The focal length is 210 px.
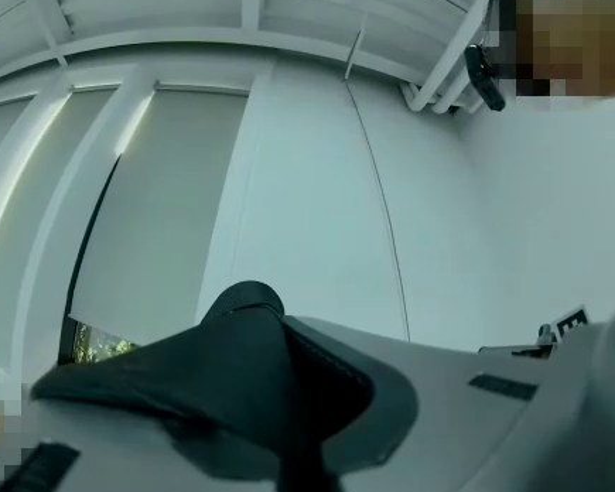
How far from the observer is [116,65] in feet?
2.62

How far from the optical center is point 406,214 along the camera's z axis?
3.241 ft

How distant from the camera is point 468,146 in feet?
4.20

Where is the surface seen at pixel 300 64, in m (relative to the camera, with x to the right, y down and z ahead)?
(-0.009, -1.244, 1.152)

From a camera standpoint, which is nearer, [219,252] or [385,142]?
[219,252]

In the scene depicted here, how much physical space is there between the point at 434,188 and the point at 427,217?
20.6cm

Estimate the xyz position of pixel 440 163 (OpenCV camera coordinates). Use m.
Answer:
(0.828, -0.473, 1.159)

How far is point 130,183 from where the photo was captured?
906 mm

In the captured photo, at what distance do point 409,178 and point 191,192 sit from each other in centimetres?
115.0

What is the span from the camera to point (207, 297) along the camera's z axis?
0.69 metres

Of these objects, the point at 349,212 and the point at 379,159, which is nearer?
the point at 349,212

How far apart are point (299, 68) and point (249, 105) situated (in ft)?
1.80

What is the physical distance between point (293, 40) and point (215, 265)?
137.8 centimetres

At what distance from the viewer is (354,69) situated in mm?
1254

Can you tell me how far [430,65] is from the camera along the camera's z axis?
1.14 meters

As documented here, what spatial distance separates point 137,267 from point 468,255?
1662 millimetres

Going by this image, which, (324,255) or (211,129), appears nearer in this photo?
(324,255)

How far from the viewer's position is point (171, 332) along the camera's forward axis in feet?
2.68

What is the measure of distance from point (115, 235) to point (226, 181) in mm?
691

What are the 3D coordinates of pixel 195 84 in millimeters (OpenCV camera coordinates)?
(-766, -1132, 1098)

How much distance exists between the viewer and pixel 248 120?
916mm
